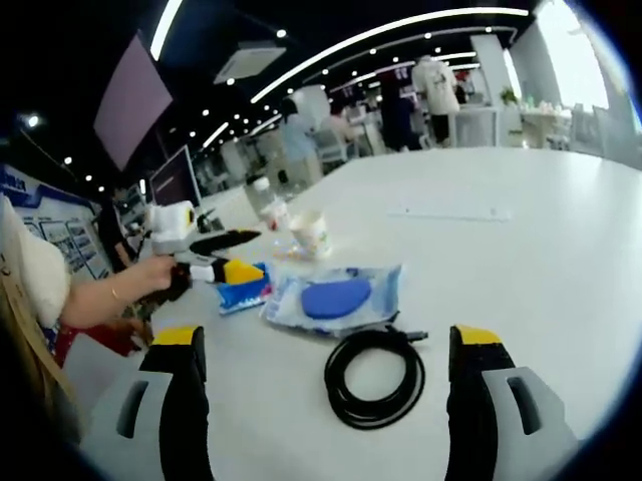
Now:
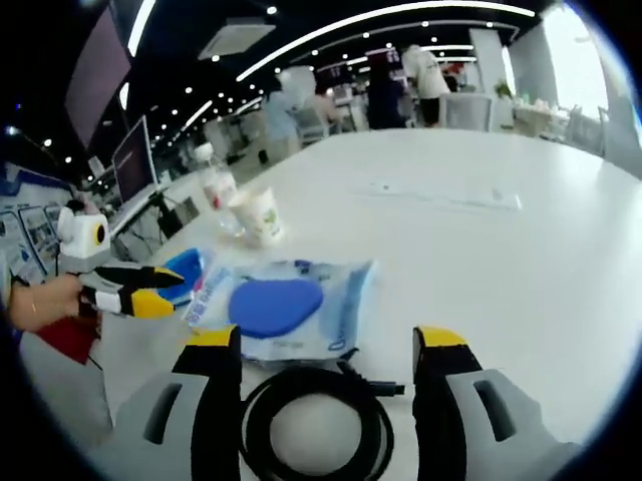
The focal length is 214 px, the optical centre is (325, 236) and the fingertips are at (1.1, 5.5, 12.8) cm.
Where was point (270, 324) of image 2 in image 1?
[336, 309]
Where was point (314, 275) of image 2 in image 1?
[363, 276]
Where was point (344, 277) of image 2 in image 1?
[384, 275]
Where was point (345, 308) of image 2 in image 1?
[388, 293]
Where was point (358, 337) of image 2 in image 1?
[398, 307]
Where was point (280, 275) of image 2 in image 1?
[336, 278]
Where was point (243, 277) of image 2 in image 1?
[307, 282]
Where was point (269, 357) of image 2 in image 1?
[342, 327]
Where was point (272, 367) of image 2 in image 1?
[343, 334]
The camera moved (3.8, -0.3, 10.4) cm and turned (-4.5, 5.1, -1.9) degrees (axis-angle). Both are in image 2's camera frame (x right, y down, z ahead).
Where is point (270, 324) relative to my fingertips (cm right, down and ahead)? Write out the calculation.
Match in image 1: (336, 309)
Lens distortion: too large to triangulate
Depth ≈ 17.4 cm
Right of the camera ≈ -4.9 cm
Down from the camera ≈ 7.8 cm
From the fingertips = (right, down, depth) − fingertips = (-4.9, 7.8, 17.4) − (1.1, 5.5, 12.8) = (-6.0, 2.3, 4.6) cm
Between the fingers? no
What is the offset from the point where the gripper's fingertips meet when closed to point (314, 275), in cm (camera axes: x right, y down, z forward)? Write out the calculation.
Match in image 1: (363, 276)
Lens distortion: too large to triangulate
Depth ≈ 22.1 cm
Right of the camera = (x − centre x) × depth / focal length = (314 − 325) × 22.1 / 214 = -1.1 cm
Down from the camera = (y − centre y) × depth / focal length = (275 − 236) × 22.1 / 214 = 4.0 cm
From the fingertips = (right, down, depth) − fingertips = (-1.1, 4.0, 22.1) − (1.1, 5.5, 12.8) = (-2.2, -1.5, 9.3) cm
Between the fingers? no
